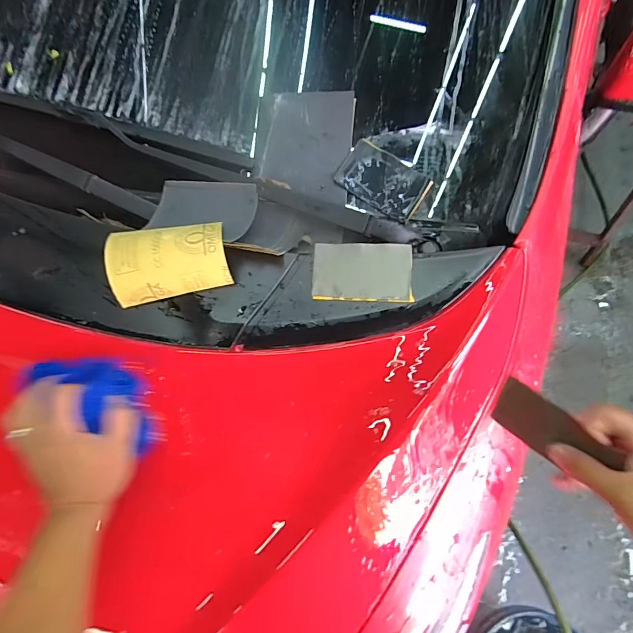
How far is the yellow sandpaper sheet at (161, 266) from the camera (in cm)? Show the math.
Opposite edges: (105, 272), (224, 246)
Physical span ~ 14.5 cm
Span in the image = sqrt((224 - 105)**2 + (272 - 246)**2) = 122 px
Focal length ~ 390 px
Distance = focal length * physical span / span in the image = 390 * 14.5 / 122 = 46.4 cm
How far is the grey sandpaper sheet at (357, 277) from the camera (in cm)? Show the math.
Opposite edges: (312, 272), (412, 274)
Physical span ~ 12.0 cm
Span in the image = sqrt((412 - 312)**2 + (274 - 272)**2) = 100 px
Distance = focal length * physical span / span in the image = 390 * 12.0 / 100 = 46.8 cm
